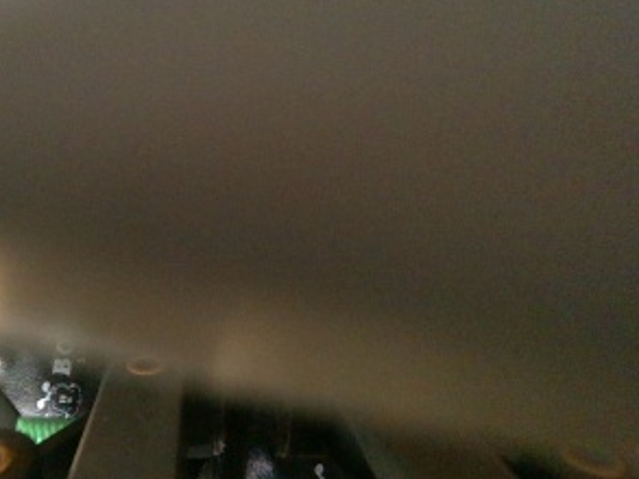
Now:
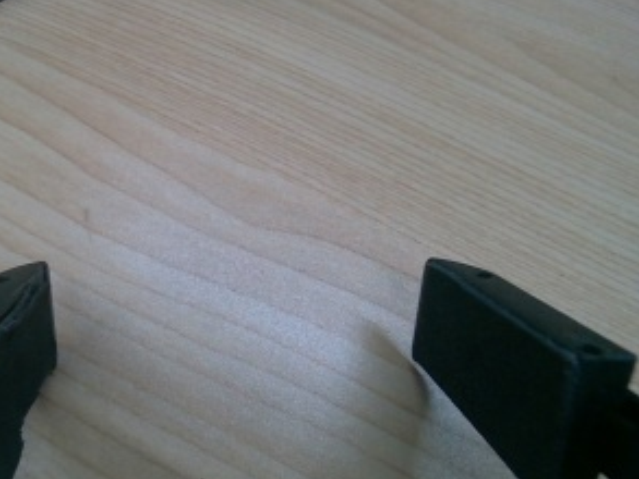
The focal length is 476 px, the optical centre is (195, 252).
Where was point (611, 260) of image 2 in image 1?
out of view
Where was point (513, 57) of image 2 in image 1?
out of view
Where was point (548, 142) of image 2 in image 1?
out of view
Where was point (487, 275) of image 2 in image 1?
on the gripper
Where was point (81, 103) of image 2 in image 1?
out of view
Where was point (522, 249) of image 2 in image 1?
out of view
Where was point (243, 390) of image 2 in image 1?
out of view
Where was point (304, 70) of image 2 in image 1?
out of view
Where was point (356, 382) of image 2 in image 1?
out of view
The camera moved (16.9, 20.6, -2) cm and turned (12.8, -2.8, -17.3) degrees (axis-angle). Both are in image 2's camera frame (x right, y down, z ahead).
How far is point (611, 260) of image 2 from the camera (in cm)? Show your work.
Same point in image 1: out of view, so can't triangulate
Depth ~ 11.9 cm
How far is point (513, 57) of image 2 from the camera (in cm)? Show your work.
Same point in image 1: out of view, so can't triangulate
Depth ~ 15.3 cm
